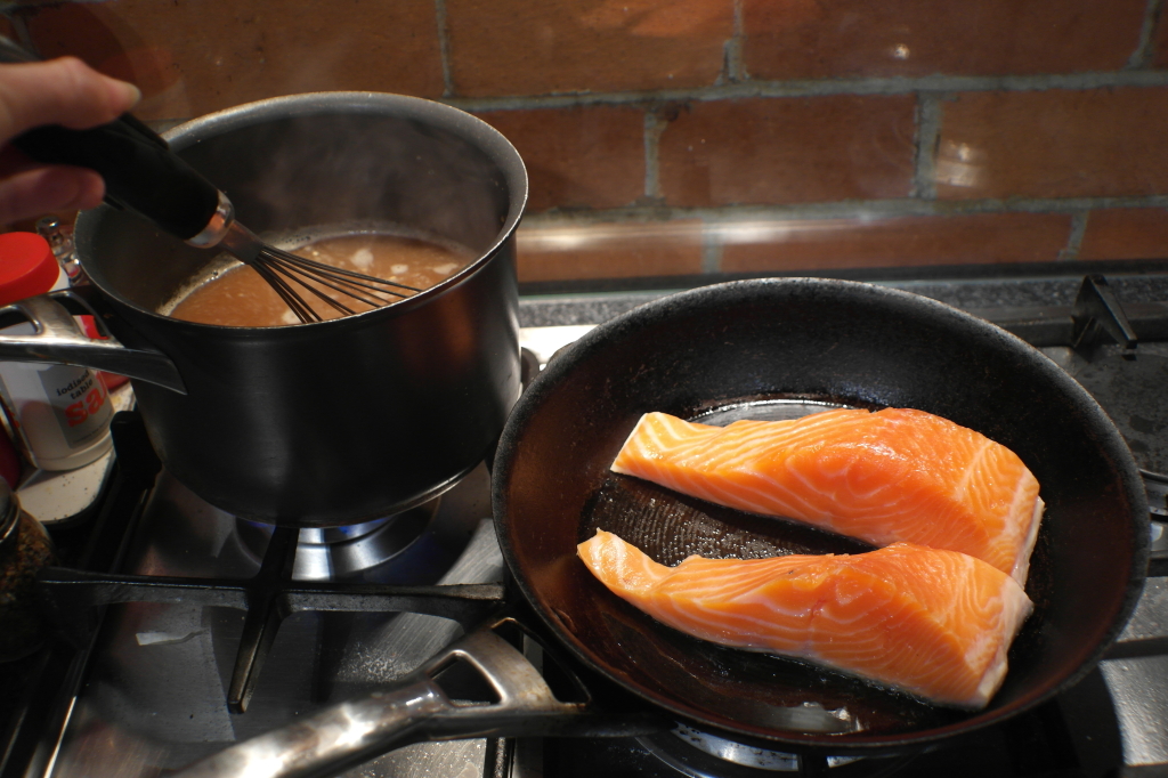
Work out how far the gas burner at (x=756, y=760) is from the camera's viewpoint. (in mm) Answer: 426 mm
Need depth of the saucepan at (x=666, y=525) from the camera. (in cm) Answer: 51.8 cm
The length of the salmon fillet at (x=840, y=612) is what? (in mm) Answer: 177 mm
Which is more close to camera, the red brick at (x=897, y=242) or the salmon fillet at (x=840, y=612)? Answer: the salmon fillet
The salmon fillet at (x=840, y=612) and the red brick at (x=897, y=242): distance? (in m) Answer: 0.316 m
